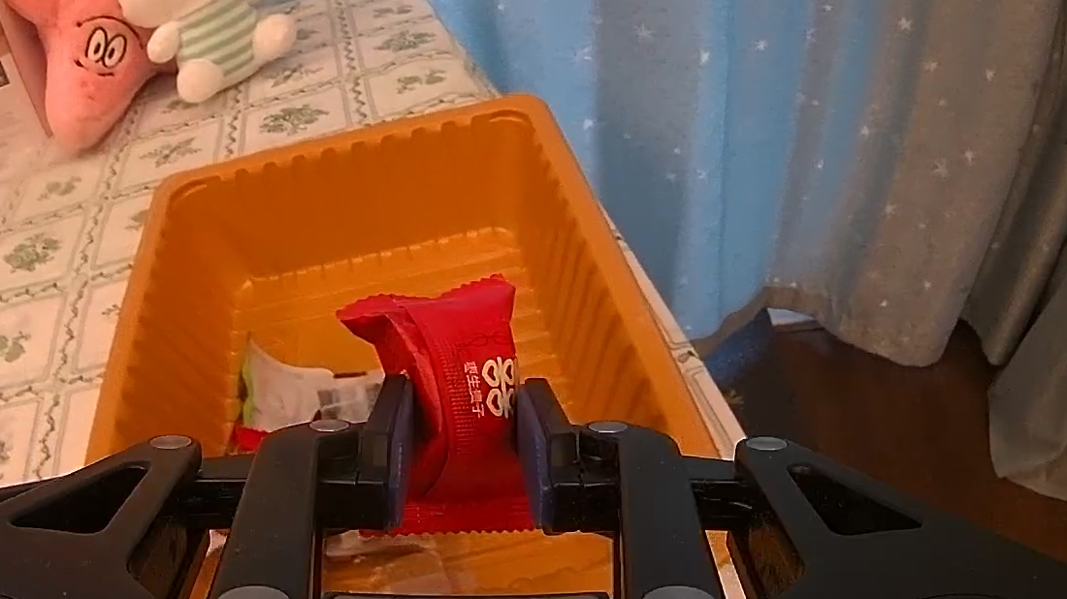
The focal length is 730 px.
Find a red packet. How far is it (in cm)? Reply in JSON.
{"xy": [453, 340], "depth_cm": 14.8}
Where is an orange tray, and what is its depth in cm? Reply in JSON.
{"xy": [264, 244], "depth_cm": 39.7}
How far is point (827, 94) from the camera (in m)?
0.946
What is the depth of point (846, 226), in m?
1.070
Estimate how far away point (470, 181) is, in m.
0.397
